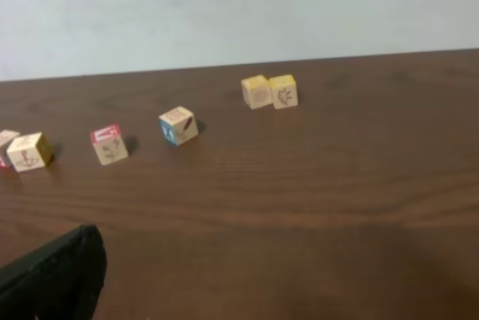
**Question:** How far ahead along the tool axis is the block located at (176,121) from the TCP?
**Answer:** 31.7 cm

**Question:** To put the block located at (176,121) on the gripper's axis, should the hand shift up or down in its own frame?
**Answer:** down

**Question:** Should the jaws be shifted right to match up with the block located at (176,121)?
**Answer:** no

